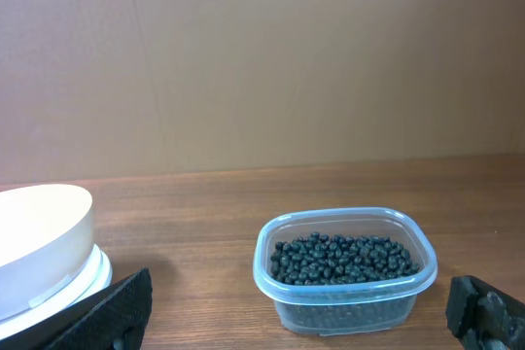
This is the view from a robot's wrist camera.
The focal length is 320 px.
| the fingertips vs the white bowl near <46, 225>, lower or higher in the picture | lower |
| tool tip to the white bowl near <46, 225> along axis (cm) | 23.4 |
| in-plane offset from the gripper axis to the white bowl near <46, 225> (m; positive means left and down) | (0.305, 0.135) |
